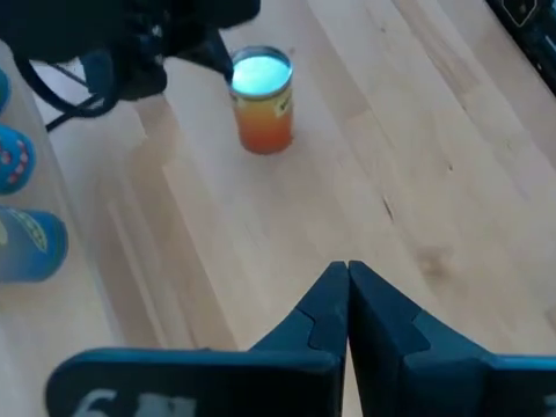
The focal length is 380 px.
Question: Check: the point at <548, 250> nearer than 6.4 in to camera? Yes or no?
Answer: no

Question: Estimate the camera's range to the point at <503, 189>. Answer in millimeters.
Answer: The point at <503, 189> sits about 411 mm away.

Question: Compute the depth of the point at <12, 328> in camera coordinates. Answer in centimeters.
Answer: That's 36.8 cm.

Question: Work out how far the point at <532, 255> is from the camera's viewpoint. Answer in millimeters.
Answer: I'd estimate 392 mm.

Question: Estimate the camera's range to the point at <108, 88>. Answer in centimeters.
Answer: I'd say 26.5 cm.

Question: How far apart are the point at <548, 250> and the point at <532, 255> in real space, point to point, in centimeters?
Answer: Straight line: 1.8 cm.

